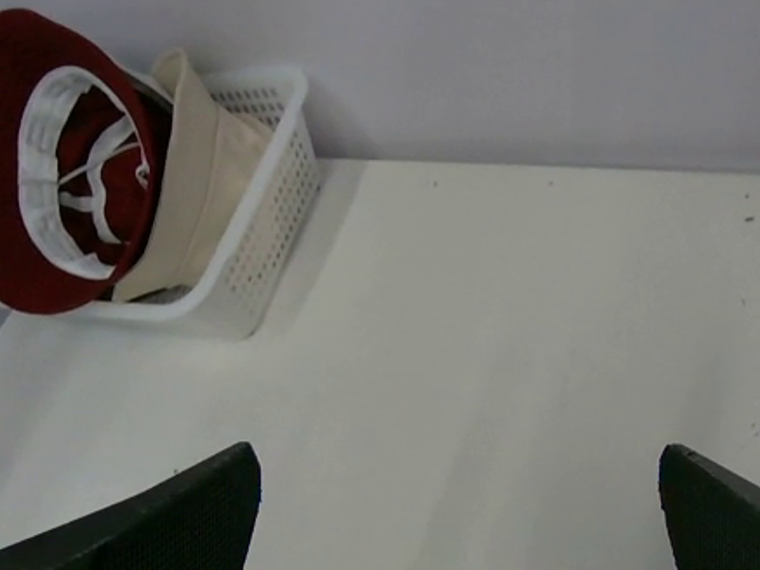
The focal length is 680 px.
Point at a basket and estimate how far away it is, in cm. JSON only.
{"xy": [225, 306], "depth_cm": 54.9}
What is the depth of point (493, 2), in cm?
47.3
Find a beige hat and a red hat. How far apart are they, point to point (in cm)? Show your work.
Beige hat: at (218, 146), depth ≈ 57.5 cm
Red hat: at (60, 145), depth ≈ 63.0 cm
Difference across the image ≈ 17.1 cm
Depth difference = 63.0 - 57.5 = 5.5 cm
Distance = sqrt(difference across the image^2 + depth difference^2) = sqrt(17.1^2 + 5.5^2) = 18.0 cm
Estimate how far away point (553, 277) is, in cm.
53.5
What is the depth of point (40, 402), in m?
0.670
